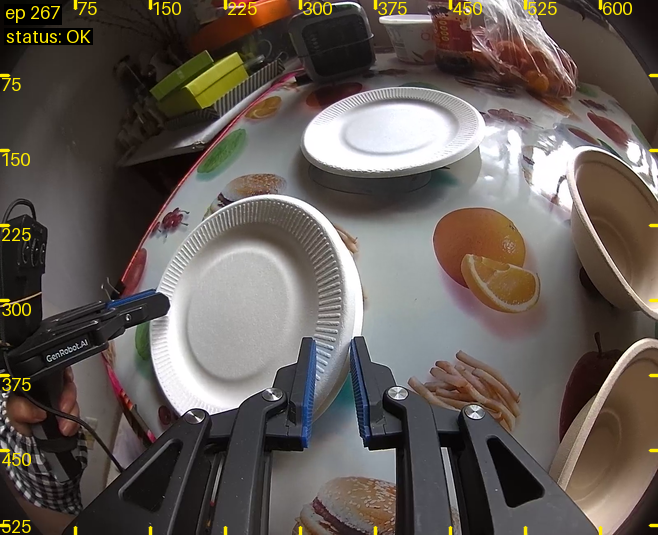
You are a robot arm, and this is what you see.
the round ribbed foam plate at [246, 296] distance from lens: 16.8 centimetres.
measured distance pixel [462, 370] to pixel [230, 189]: 26.8 centimetres.
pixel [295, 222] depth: 16.3 centimetres.
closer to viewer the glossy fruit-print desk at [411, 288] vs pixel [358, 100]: The glossy fruit-print desk at [411, 288].
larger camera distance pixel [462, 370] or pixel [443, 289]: Pixel [443, 289].
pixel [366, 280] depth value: 15.7 centimetres.
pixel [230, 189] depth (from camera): 25.0 centimetres.
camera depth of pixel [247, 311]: 16.4 centimetres.
